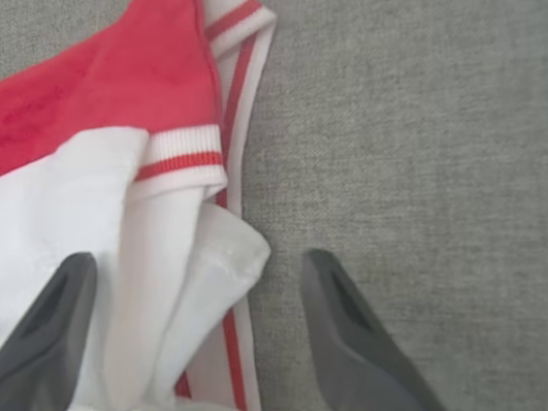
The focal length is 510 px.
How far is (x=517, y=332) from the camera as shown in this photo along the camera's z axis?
11.1 centimetres

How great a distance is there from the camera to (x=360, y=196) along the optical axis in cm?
12.4

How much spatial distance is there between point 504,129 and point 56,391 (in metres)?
0.100

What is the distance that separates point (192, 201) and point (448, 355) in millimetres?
62

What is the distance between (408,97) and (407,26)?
0.017 m

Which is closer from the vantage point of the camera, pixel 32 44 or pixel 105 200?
pixel 105 200

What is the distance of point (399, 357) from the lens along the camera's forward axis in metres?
0.081

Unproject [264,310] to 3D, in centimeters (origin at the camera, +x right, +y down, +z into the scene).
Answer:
(-0.3, 2.6, 13.0)

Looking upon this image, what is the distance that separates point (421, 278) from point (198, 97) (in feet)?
0.206

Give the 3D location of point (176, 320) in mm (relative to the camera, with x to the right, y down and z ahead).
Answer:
(-21, 25, 112)

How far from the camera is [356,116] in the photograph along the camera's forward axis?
126 mm

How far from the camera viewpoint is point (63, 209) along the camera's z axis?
0.112 meters

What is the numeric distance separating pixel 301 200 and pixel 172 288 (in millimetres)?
39

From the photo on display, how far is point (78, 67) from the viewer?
148mm

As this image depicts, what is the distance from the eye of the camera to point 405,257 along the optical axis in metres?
0.120

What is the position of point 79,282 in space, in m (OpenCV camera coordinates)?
(-0.034, 0.014, 0.087)

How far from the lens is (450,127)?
118 mm

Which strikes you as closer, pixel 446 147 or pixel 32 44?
pixel 446 147

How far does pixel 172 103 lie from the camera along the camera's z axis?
0.115 metres

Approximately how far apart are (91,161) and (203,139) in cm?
2.6

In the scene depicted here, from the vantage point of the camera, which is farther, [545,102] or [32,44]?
[32,44]
